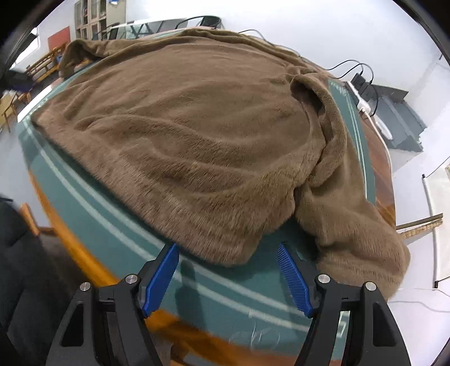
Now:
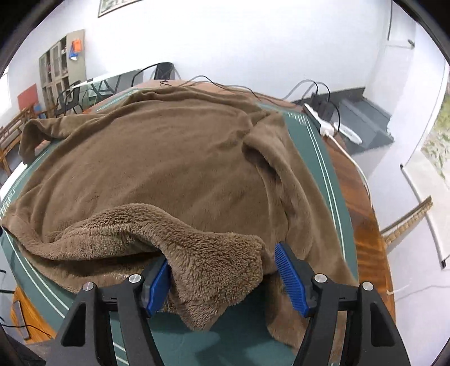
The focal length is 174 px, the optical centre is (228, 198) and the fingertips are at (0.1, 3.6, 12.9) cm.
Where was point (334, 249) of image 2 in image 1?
[359, 186]
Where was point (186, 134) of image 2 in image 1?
[240, 65]
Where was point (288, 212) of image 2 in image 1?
[327, 133]
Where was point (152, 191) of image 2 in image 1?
[208, 93]
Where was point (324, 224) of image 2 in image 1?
[353, 166]
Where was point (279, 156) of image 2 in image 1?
[326, 90]
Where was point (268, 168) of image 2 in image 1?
[312, 104]
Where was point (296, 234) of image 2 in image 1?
[332, 148]
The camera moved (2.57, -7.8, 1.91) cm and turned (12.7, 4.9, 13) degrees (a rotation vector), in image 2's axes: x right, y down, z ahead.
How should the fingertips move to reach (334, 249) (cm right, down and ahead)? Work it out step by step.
Match in image 1: (359, 186)
Lens distortion: too large to triangulate
Depth by eye ≈ 19.6 cm
Right of the camera ≈ 14.5 cm
Down from the camera ≈ 7.0 cm
Offset = (right, down, depth) - fingertips = (14.5, 7.0, 19.6) - (0.1, 3.6, 12.9) = (14.4, 3.4, 6.7) cm
Between the fingers? no
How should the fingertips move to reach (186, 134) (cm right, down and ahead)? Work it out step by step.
Match in image 1: (240, 65)
Lens distortion: large, but it has little effect on this depth
Without the rotation = (240, 65) rotated by (-12.7, -4.9, -13) degrees = (202, 119)
Shift in x = 202 - 186 = 16 px
Pixels from centre = 202 - 228 = -26 px
Depth = (focal length · move right - pixels from centre · move ahead) / shift = (174 · 2.57 - (-26) · 1.91) / 16 = (447.18 - (-49.66)) / 16 = 496.84 / 16 = 31.1 cm
Right of the camera ≈ -8.1 cm
Down from the camera ≈ -12.3 cm
Offset = (right, down, depth) - fingertips = (-8.1, -12.3, 31.1) - (0.1, 3.6, 12.9) = (-8.2, -15.9, 18.2) cm
Between the fingers? no
